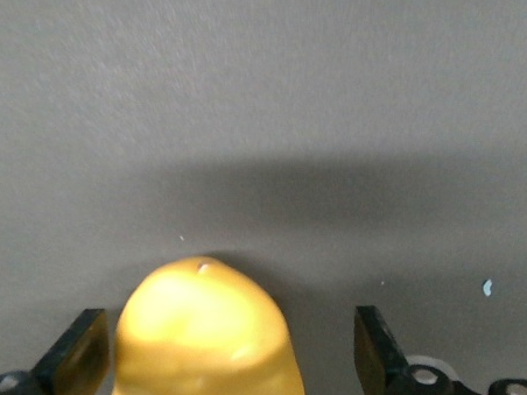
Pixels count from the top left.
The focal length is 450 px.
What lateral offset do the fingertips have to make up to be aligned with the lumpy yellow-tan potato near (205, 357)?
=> Close to 7 mm to the left.
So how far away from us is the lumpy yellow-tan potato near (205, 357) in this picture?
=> It's roughly 139 mm from the lens.
